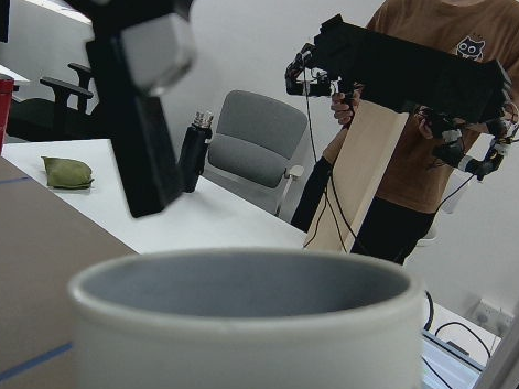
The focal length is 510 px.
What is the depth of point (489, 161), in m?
1.251
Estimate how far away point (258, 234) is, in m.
1.296
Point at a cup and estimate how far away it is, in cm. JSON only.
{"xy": [213, 343], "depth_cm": 10.2}
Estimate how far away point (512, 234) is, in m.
2.168
